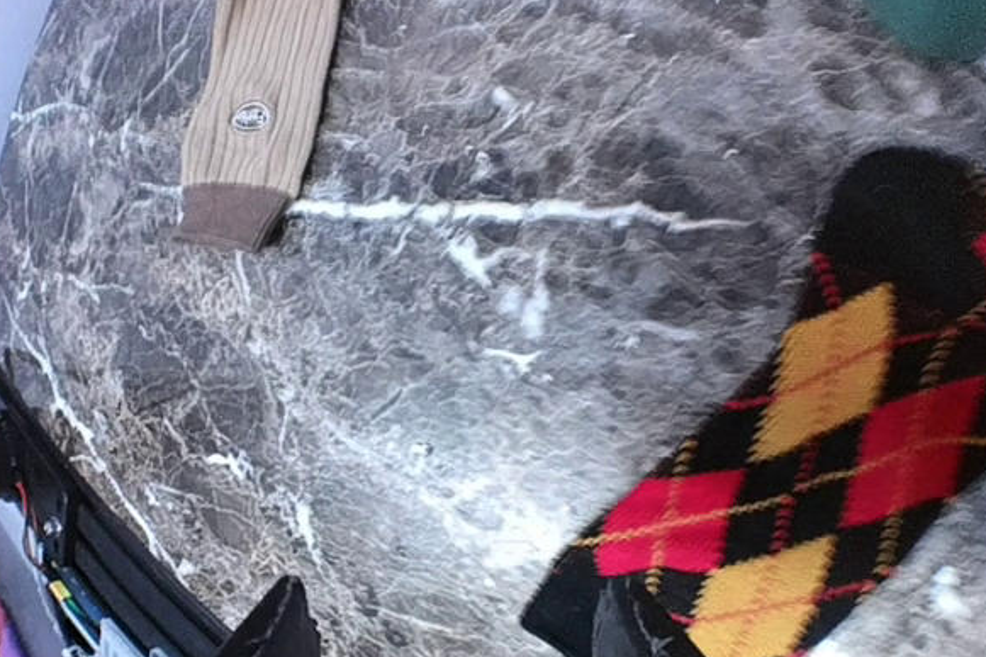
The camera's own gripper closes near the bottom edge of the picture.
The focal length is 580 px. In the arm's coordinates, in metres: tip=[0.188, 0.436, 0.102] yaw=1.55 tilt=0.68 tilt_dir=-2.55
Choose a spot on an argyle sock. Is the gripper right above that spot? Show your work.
Argyle sock: at (795, 501)
Spot straight below the gripper: (566, 545)
Error right in the image: about 0.067 m
Error up in the image: about 0.013 m
Image right, in the arm's axes = (cos(yaw), sin(yaw)) = (cos(1.55), sin(1.55)) = (0.021, 1.000)
Image up, in the arm's axes = (-sin(yaw), cos(yaw)) = (-1.000, 0.021)
Move = error right * image right + error up * image up = 0.067 * (0.021, 1.000) + 0.013 * (-1.000, 0.021) = (-0.012, 0.067) m
New position = tip + move = (0.188, 0.436) + (-0.012, 0.067) = (0.176, 0.503) m
Length of the move = sqrt((-0.012)^2 + 0.067^2) = 0.068 m
Lined up (within 0.02 m)? 0.068 >= 0.02, so no
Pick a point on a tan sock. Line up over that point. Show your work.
Tan sock: at (252, 131)
Spot straight below the gripper: (566, 545)
Error right in the image: about -0.126 m
Error up in the image: about 0.156 m
Image right, in the arm's axes = (cos(yaw), sin(yaw)) = (cos(1.55), sin(1.55)) = (0.021, 1.000)
Image up, in the arm's axes = (-sin(yaw), cos(yaw)) = (-1.000, 0.021)
Move = error right * image right + error up * image up = -0.126 * (0.021, 1.000) + 0.156 * (-1.000, 0.021) = (-0.159, -0.123) m
New position = tip + move = (0.188, 0.436) + (-0.159, -0.123) = (0.029, 0.313) m
Length of the move = sqrt((-0.159)^2 + (-0.123)^2) = 0.201 m
Lined up to begin with (within 0.02 m)? 0.201 >= 0.02, so no
